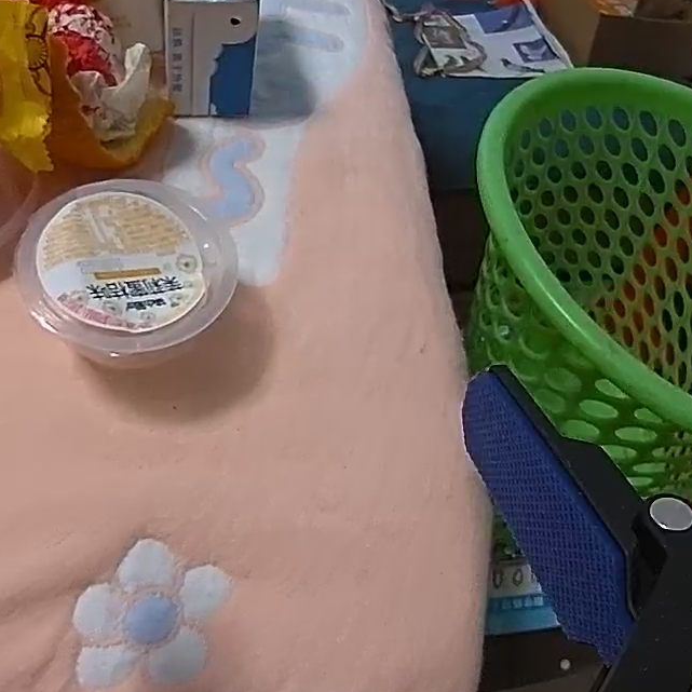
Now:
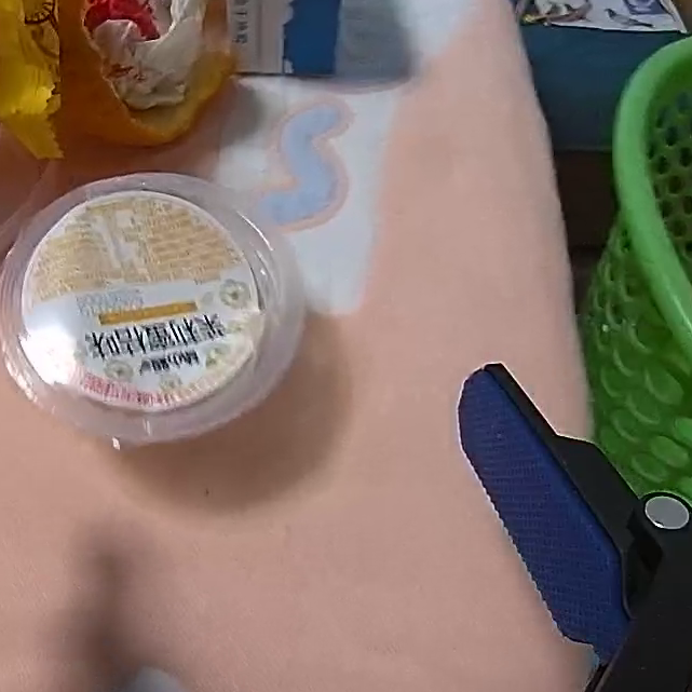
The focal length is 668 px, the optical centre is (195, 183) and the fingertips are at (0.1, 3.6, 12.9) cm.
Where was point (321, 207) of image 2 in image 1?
[244, 211]
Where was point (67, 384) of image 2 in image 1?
[76, 318]
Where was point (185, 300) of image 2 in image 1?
[152, 266]
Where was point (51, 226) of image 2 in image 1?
[52, 216]
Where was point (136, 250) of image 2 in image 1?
[114, 233]
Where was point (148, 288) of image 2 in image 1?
[126, 258]
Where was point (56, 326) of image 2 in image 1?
[64, 281]
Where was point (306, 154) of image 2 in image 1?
[230, 174]
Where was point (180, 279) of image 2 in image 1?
[147, 252]
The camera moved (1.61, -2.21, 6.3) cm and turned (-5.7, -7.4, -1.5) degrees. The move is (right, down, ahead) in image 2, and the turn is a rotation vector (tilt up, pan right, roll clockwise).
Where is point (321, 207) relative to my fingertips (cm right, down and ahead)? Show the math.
Same point in image 1: (244, 211)
Lens distortion: small
Without the rotation = (244, 211) rotated by (5.7, 7.4, 1.5) degrees = (332, 147)
Parallax in y = 147 - 207 = -60 px
Pixels from centre = 147 - 183 = -36 px
Depth = (focal length × move down - pixels from centre × move ahead) / parallax = (668 × (-2.21) - (-36) × 6.3) / (-60) = (-1476.28 - (-226.8)) / (-60) = -1249.48 / (-60) = 20.8 cm
Right of the camera = (x - centre x) × depth / focal length = (321 - 195) × 20.8 / 668 = 3.9 cm
Down from the camera = (y - centre y) × depth / focal length = (207 - 183) × 20.8 / 668 = 0.7 cm
Offset = (right, down, depth) - fingertips = (3.9, 0.7, 20.8) - (0.1, 3.6, 12.9) = (3.8, -2.9, 7.9) cm
Between the fingers? no
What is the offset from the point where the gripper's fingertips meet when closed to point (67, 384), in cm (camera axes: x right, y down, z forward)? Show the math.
Same point in image 1: (76, 318)
Lens distortion: small
Without the rotation = (76, 318) rotated by (5.7, 7.4, 1.5) degrees = (162, 247)
Parallax in y = 247 - 384 = -137 px
Pixels from centre = 247 - 183 = 64 px
Depth = (focal length × move down - pixels from centre × move ahead) / parallax = (668 × (-2.21) - 64 × 6.3) / (-137) = (-1476.28 - 403.2) / (-137) = -1879.48 / (-137) = 13.7 cm
Right of the camera ≈ -2.8 cm
Down from the camera ≈ 4.3 cm
Offset = (right, down, depth) - fingertips = (-2.8, 4.3, 13.7) - (0.1, 3.6, 12.9) = (-2.9, 0.7, 0.8) cm
Between the fingers? maybe
